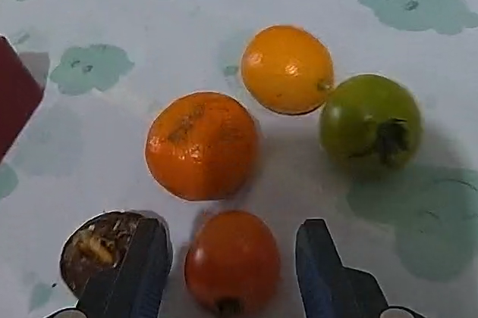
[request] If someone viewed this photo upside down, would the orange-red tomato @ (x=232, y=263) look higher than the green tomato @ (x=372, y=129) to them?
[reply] Yes.
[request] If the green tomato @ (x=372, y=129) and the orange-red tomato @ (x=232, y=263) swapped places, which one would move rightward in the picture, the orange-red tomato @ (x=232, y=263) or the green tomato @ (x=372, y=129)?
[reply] The orange-red tomato.
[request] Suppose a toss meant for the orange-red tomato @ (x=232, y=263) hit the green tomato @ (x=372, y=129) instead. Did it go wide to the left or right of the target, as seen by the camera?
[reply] Right.
